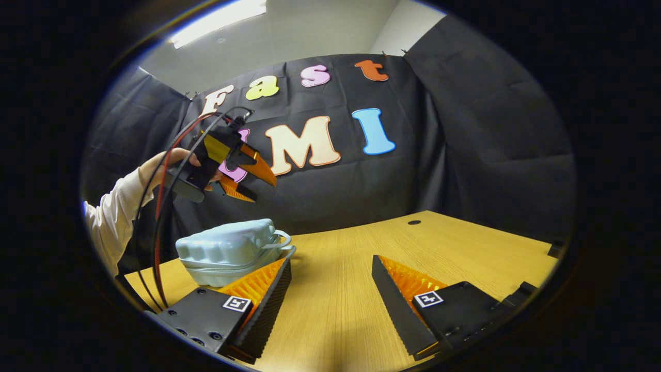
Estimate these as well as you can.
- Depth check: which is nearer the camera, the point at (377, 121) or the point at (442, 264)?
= point at (442, 264)
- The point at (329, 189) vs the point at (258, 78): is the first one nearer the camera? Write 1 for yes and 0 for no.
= 1
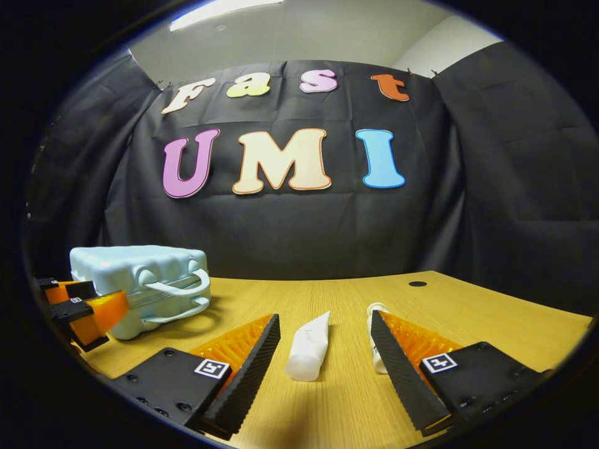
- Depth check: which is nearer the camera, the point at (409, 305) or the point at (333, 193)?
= point at (409, 305)
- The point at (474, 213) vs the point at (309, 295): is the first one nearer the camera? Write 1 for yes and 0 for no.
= 0
